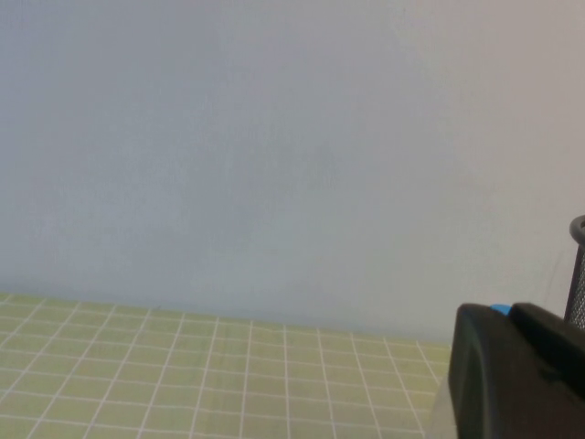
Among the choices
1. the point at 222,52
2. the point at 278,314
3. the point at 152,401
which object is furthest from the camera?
the point at 278,314

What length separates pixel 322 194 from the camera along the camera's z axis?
756mm

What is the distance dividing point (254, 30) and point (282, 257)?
305 millimetres

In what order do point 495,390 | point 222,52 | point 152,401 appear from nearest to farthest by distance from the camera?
1. point 495,390
2. point 152,401
3. point 222,52

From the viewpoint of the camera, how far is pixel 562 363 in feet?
0.28

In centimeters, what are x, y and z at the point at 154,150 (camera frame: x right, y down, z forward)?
(-17.7, -10.1, 73.3)

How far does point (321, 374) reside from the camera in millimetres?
675

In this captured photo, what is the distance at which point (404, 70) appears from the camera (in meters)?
0.70

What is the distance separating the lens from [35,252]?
779mm

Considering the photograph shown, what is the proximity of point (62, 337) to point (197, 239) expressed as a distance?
8.35 inches

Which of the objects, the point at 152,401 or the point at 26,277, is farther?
the point at 26,277

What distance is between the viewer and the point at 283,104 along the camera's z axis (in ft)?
2.35

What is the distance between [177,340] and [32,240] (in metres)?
0.25

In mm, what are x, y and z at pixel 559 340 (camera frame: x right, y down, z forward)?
(45, 19, 92)

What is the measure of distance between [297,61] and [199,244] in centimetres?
28.2

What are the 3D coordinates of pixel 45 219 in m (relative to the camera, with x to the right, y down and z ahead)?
(-0.334, -0.010, 0.763)

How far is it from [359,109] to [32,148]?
0.43 meters

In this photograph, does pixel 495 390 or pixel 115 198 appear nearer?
pixel 495 390

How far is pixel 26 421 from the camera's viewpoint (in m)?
0.53

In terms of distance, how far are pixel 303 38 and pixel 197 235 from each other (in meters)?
0.30

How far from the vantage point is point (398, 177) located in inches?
29.55

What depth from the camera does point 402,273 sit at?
2.609ft
